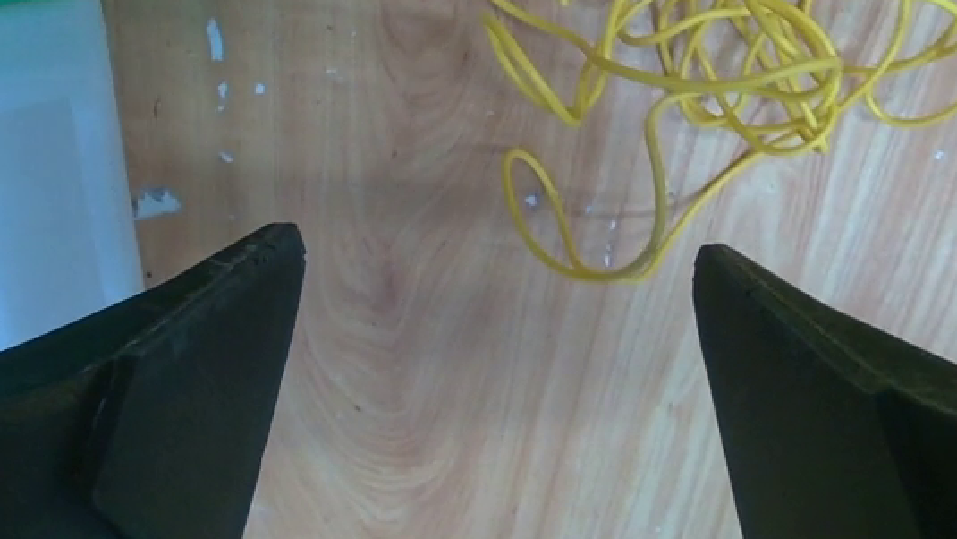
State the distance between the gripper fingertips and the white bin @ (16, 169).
The white bin @ (16, 169) is 84 millimetres away.
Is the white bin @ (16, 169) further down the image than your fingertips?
No.
